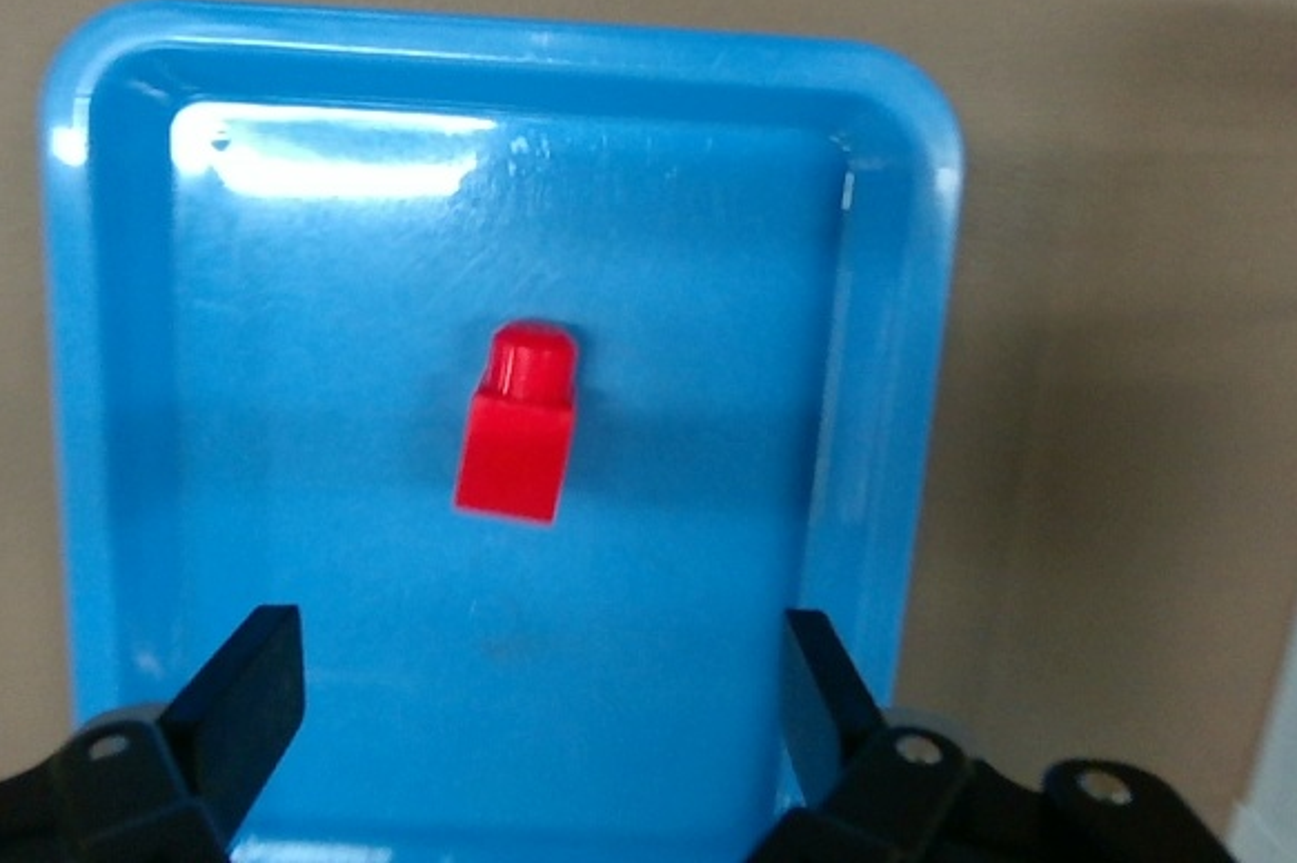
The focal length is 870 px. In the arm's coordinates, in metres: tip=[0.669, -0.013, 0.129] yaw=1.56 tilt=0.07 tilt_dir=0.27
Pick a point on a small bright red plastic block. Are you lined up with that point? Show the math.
Small bright red plastic block: at (519, 425)
Going straight down, the gripper lands at: (554, 494)
Offset right in the image ≈ -0.010 m
Offset up in the image ≈ 0.022 m
Image right, in the arm's axes = (cos(yaw), sin(yaw)) = (cos(1.56), sin(1.56)) = (0.011, 1.000)
Image up, in the arm's axes = (-sin(yaw), cos(yaw)) = (-1.000, 0.011)
Move = offset right · image right + offset up · image up = -0.010 · (0.011, 1.000) + 0.022 · (-1.000, 0.011) = (-0.022, -0.010) m
New position = tip + move = (0.669, -0.013) + (-0.022, -0.010) = (0.647, -0.023) m
Distance to move = √((-0.022)² + (-0.010)²) = 0.024 m
Lined up (within 0.02 m)? 0.024 ≥ 0.02, so no
